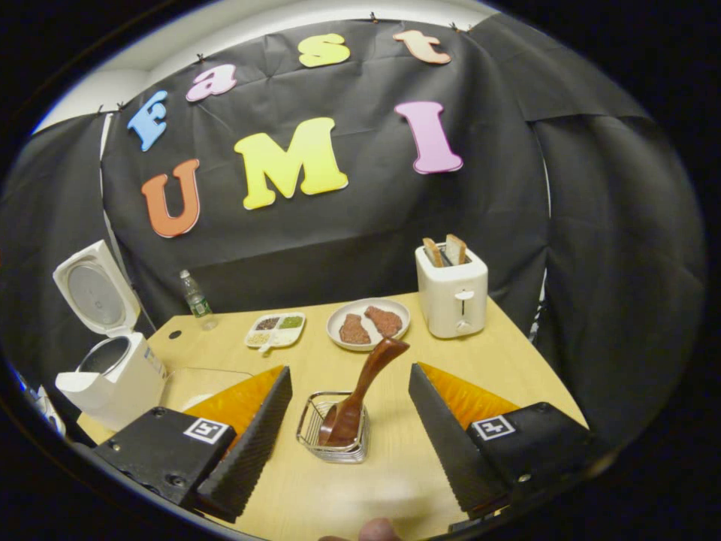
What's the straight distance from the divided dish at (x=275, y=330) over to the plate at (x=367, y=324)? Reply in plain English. The real-world distance between the divided dish at (x=275, y=330) and the plate at (x=367, y=324) is approximately 24.9 cm.
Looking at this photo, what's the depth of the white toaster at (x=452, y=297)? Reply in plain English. Measured from the camera, the white toaster at (x=452, y=297) is 43.2 cm away.
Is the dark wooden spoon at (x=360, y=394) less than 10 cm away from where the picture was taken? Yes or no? no
